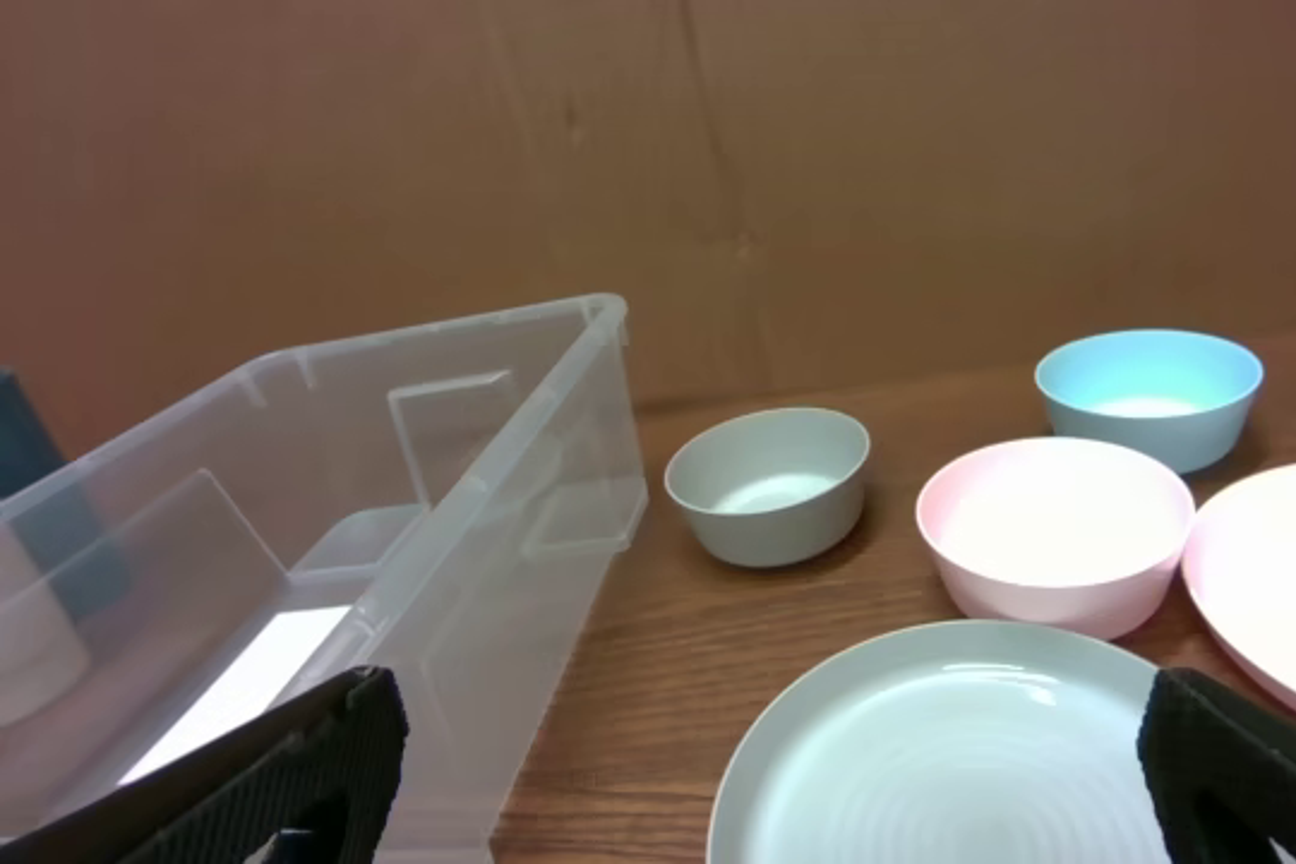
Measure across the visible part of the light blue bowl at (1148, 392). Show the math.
True span ≈ 11.9 cm
Edges: (1046, 356), (1243, 419)
Span in the image = √((1243 - 1046)² + (419 - 356)²) = 207 px
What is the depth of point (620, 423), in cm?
47.1
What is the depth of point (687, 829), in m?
0.30
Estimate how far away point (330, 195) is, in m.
0.61
